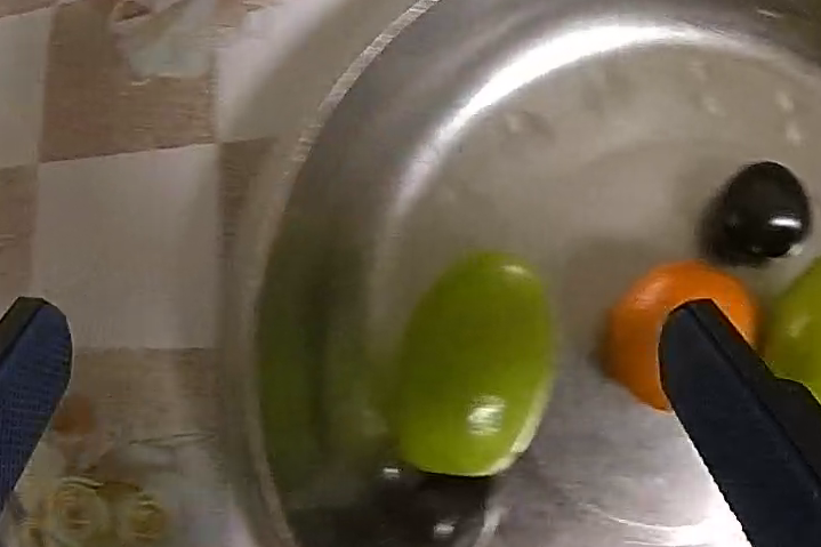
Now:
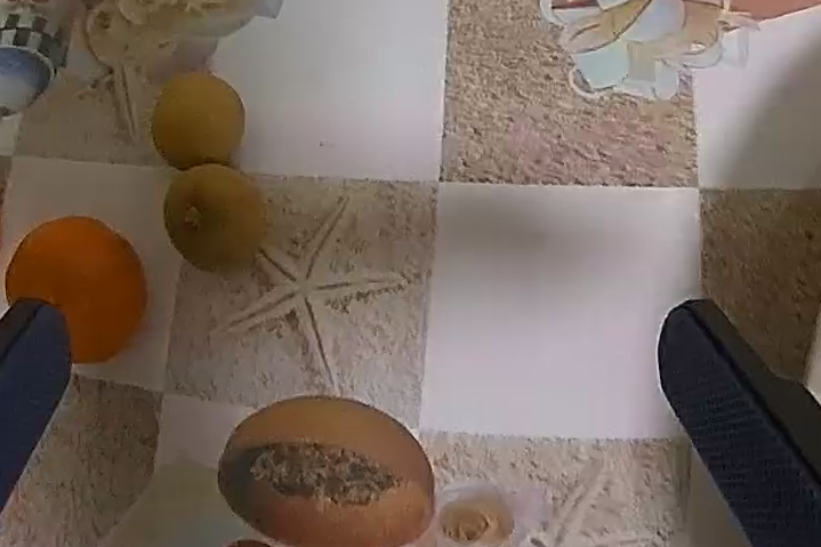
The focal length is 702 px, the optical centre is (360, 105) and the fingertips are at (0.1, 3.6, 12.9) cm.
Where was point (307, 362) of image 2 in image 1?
out of view
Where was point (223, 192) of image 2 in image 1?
out of view
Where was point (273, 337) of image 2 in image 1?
out of view
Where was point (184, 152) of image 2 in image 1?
out of view
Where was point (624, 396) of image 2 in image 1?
[163, 314]
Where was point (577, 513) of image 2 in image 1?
[136, 410]
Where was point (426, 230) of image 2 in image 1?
[31, 200]
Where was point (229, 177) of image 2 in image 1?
out of view
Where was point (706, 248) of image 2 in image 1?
[223, 191]
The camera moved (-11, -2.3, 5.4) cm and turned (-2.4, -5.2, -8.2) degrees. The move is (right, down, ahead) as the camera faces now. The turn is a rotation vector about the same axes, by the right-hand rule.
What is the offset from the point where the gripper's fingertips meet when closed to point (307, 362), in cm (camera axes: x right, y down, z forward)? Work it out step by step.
Same point in image 1: out of view, so can't triangulate
Depth ≈ 16.5 cm
Right of the camera ≈ -1.3 cm
Down from the camera ≈ 6.4 cm
From the fingertips = (right, down, depth) - fingertips = (-1.3, 6.4, 16.5) - (0.1, 3.6, 12.9) = (-1.4, 2.8, 3.6) cm
Between the fingers? no
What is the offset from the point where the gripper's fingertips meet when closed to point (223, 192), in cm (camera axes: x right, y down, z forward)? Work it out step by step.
Same point in image 1: out of view, so can't triangulate
Depth ≈ 16.2 cm
Right of the camera = (x - centre x) · depth / focal length = (223 - 360) · 16.2 / 702 = -3.2 cm
Down from the camera = (y - centre y) · depth / focal length = (192 - 105) · 16.2 / 702 = 2.0 cm
From the fingertips = (right, down, depth) - fingertips = (-3.2, 2.0, 16.2) - (0.1, 3.6, 12.9) = (-3.3, -1.6, 3.3) cm
Between the fingers? no
